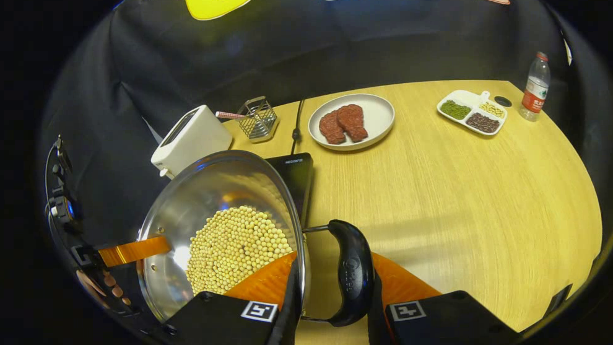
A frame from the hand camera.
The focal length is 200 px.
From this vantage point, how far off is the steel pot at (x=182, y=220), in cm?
24.5
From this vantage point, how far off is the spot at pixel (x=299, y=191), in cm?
30.8
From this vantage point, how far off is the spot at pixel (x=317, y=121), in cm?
47.9
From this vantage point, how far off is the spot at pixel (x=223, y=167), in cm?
22.0
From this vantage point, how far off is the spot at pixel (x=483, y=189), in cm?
23.0
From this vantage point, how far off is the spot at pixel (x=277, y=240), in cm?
19.8
